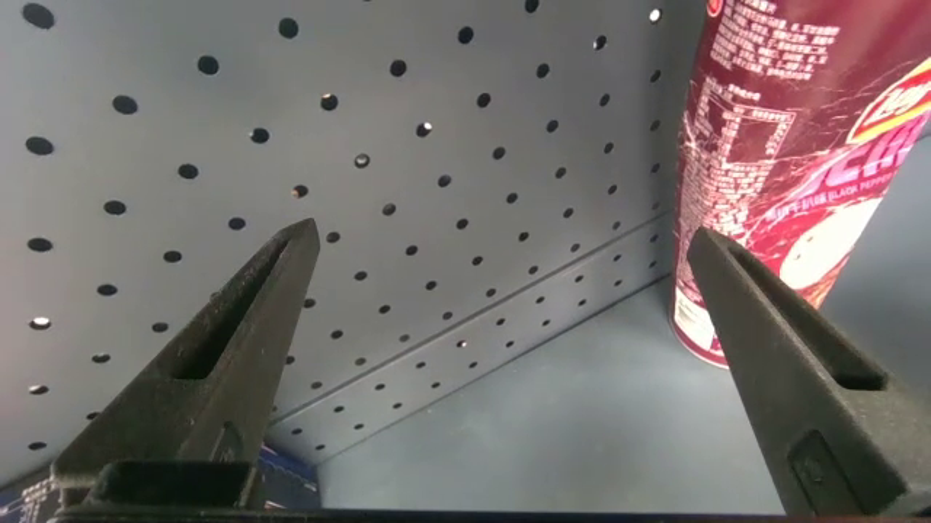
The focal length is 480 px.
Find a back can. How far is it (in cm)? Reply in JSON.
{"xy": [787, 160], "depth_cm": 15.3}
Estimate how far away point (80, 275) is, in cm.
15.5
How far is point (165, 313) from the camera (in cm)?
17.8
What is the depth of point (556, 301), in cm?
27.3
